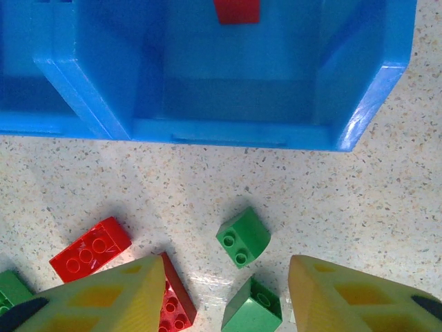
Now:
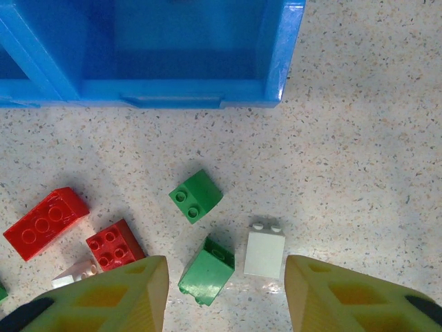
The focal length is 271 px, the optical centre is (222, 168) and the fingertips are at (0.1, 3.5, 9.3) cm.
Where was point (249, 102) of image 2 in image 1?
[314, 148]
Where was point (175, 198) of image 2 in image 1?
[223, 242]
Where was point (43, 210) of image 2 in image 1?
[87, 241]
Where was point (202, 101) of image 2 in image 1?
[258, 143]
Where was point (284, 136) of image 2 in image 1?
[342, 176]
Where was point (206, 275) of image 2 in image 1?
[252, 324]
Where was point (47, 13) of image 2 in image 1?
[105, 60]
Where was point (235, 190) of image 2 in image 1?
[284, 231]
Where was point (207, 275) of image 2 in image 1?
[252, 324]
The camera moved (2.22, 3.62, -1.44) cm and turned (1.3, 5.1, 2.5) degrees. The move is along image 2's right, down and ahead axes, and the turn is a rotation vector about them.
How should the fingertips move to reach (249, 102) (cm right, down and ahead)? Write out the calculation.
Same point in image 1: (314, 148)
Lens distortion: small
With the camera's turn undone = (314, 148) rotated by (-1.3, -5.1, -2.5) degrees = (287, 151)
Disparity in y = 151 - 102 = 49 px
Pixels from centre = 151 - 168 = -17 px
Depth = (focal length * move down - pixels from centre * move ahead) / disparity = (271 * 3.62 - (-17) * (-1.44)) / 49 = (981.02 - 24.48) / 49 = 956.54 / 49 = 19.5 cm
Right of the camera = (x - centre x) * depth / focal length = (249 - 222) * 19.5 / 271 = 1.9 cm
Down from the camera = (y - centre y) * depth / focal length = (102 - 168) * 19.5 / 271 = -4.7 cm
From the fingertips = (right, down, depth) - fingertips = (1.9, -4.7, 19.5) - (0.1, 3.5, 9.3) = (1.8, -8.2, 10.2) cm
Would the fingertips close on that exact spot? no
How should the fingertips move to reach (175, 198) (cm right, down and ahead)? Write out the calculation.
Same point in image 1: (223, 242)
Lens distortion: small
With the camera's turn undone = (223, 242) rotated by (-1.3, -5.1, -2.5) degrees = (202, 249)
Disparity in y = 249 - 198 = 51 px
Pixels from centre = 249 - 168 = 81 px
Depth = (focal length * move down - pixels from centre * move ahead) / disparity = (271 * 3.62 - 81 * (-1.44)) / 51 = (981.02 - (-116.64)) / 51 = 1097.66 / 51 = 21.5 cm
Right of the camera = (x - centre x) * depth / focal length = (175 - 222) * 21.5 / 271 = -3.7 cm
Down from the camera = (y - centre y) * depth / focal length = (198 - 168) * 21.5 / 271 = 2.4 cm
From the fingertips = (right, down, depth) - fingertips = (-3.7, 2.4, 21.5) - (0.1, 3.5, 9.3) = (-3.8, -1.1, 12.2) cm
Would the fingertips close on that exact spot? no
